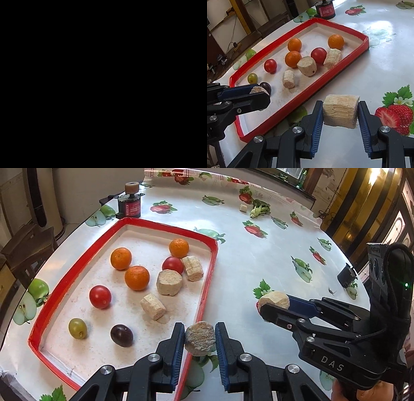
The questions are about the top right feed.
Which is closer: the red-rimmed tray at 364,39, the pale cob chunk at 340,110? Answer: pale cob chunk
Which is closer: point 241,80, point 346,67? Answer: point 346,67
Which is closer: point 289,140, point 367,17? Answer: point 289,140
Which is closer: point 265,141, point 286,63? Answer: point 265,141
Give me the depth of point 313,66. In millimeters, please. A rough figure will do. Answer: 237
